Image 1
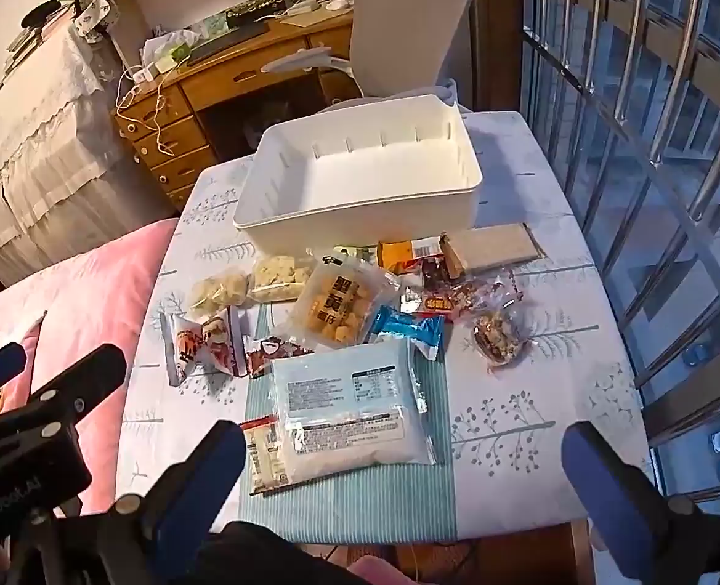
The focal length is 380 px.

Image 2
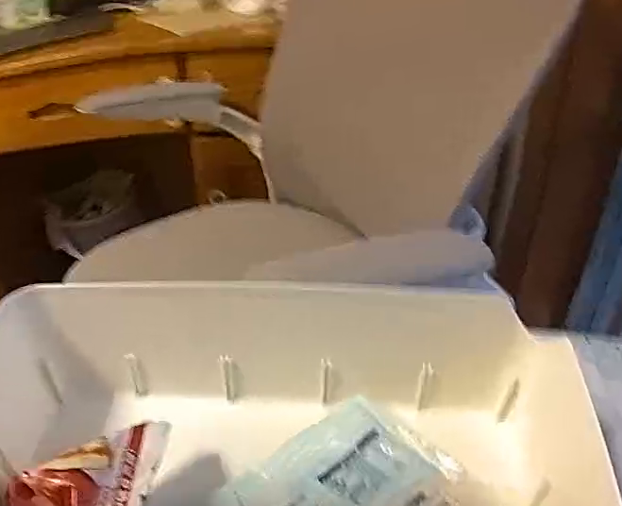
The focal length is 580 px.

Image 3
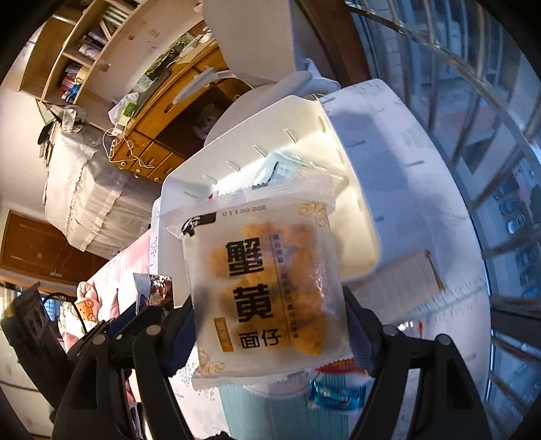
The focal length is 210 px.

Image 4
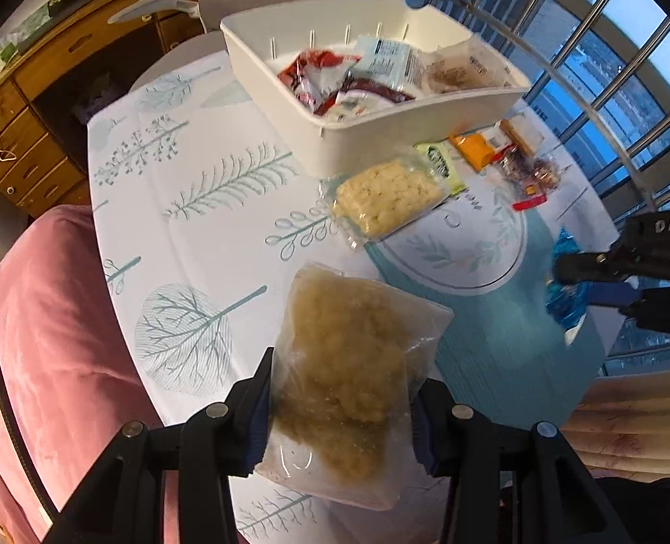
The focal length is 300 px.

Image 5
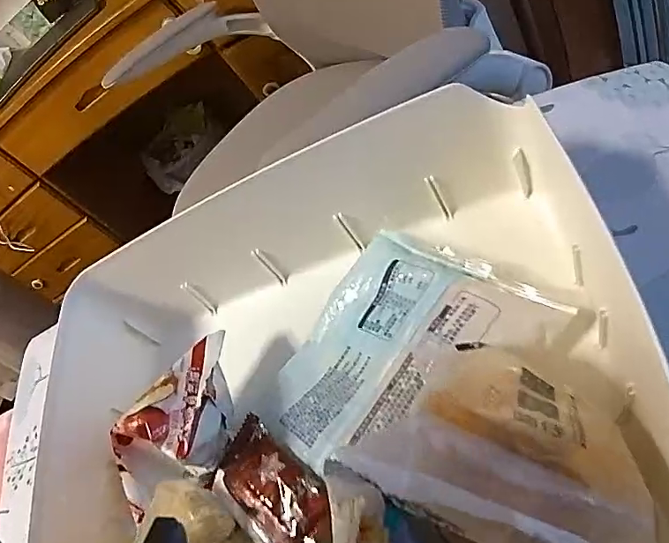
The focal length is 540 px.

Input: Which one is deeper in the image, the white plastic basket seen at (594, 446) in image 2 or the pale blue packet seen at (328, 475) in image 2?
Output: pale blue packet
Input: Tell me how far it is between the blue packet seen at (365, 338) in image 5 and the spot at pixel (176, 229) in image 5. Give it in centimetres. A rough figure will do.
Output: 14
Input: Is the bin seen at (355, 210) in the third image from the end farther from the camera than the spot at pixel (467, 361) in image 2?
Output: Nope.
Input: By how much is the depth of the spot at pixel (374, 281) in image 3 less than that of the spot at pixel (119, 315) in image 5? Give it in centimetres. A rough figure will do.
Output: 19
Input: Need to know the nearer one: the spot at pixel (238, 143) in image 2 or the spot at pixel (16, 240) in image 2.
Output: spot at pixel (238, 143) in image 2
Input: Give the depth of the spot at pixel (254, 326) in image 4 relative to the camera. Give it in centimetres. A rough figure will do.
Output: 22
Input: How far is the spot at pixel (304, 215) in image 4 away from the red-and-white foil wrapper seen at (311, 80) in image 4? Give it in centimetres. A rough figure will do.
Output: 14
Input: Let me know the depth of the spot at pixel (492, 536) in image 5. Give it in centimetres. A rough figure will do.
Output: 14
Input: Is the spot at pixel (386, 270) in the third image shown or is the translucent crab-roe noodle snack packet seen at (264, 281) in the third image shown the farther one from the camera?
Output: spot at pixel (386, 270) in the third image shown
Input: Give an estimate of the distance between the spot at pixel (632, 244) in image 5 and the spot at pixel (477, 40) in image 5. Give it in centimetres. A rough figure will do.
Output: 23
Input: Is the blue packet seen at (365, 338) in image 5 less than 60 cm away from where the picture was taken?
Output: Yep.
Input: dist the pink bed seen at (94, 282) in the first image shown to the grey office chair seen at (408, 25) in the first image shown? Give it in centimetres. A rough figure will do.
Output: 104
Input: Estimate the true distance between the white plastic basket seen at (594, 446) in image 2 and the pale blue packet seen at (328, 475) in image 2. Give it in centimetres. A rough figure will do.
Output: 13
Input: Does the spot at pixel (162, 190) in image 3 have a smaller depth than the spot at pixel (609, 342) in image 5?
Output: Nope.
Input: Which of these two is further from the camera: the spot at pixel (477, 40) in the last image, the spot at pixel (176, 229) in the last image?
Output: spot at pixel (477, 40) in the last image
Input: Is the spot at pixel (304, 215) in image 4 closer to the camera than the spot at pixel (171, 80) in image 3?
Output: Yep.
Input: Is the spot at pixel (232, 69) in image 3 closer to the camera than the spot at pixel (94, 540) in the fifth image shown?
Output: Nope.
